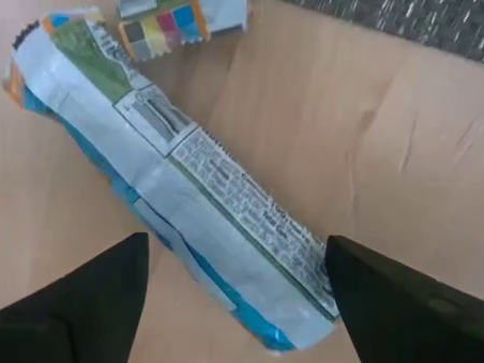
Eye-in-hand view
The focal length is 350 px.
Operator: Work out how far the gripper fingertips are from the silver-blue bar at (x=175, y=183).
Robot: 1.2 inches
